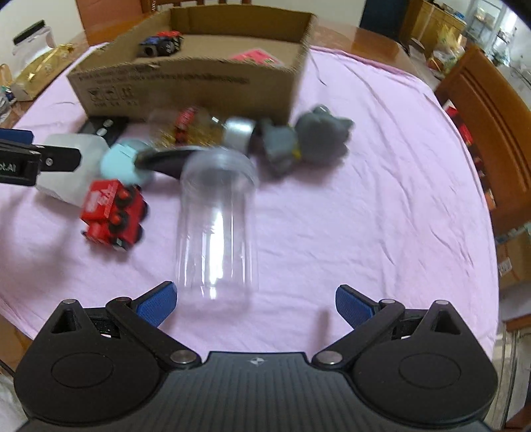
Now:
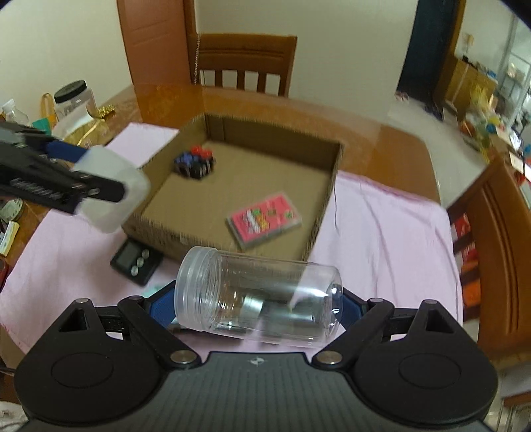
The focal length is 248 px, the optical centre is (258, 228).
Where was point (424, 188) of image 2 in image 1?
[403, 68]
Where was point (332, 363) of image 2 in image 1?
on the gripper
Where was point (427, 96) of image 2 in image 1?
[392, 34]
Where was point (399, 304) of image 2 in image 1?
[410, 146]
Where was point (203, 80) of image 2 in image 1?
hidden
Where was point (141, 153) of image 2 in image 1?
hidden
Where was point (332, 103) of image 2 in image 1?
hidden
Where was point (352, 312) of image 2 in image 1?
on the gripper
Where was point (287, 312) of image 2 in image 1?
out of view
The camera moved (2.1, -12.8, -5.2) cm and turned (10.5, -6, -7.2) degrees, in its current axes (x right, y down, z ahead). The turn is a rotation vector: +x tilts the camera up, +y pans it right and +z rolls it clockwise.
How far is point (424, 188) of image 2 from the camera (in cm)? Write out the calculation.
Same point in image 1: (403, 68)
Lens distortion: too large to triangulate
Estimated depth ≈ 41.3 cm
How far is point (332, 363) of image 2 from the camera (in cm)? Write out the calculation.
Same point in image 1: it moves with the camera, so can't triangulate
Estimated depth ≈ 5.4 cm
